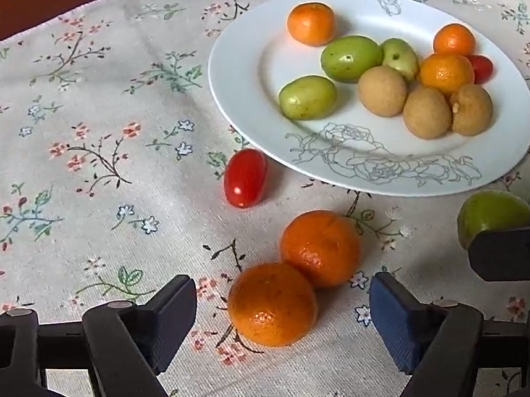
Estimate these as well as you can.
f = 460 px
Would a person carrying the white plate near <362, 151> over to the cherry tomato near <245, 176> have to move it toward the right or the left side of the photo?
left
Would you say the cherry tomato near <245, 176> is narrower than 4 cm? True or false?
true
